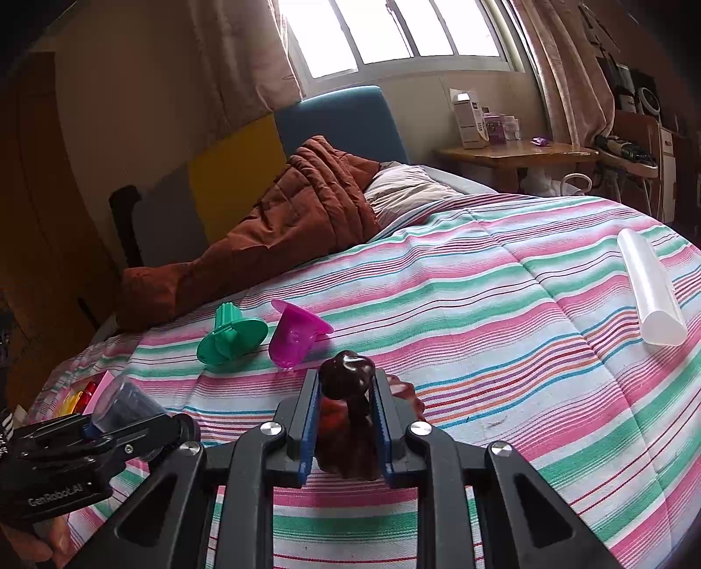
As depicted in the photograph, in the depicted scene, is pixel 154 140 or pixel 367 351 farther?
pixel 154 140

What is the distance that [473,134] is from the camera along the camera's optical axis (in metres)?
0.73

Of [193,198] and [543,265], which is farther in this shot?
[193,198]

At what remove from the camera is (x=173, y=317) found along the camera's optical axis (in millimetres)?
359

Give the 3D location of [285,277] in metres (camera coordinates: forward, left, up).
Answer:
(0.354, 0.080, 0.038)

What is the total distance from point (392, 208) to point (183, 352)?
15.08 inches

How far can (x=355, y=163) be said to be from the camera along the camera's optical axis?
0.53 m

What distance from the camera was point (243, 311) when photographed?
0.32m

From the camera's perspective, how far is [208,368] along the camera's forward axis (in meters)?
0.24

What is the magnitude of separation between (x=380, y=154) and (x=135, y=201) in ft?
3.69

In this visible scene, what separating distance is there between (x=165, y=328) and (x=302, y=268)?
24.1 cm

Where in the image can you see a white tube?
[651, 291]

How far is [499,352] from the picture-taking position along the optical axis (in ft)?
0.52

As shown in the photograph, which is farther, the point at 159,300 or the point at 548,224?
the point at 159,300

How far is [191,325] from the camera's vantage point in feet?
1.10

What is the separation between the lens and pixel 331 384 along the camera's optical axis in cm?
10.7

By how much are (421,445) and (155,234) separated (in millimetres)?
1165

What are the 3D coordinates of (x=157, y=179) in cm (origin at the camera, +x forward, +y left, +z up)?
(95.9, 89.6, 61.0)
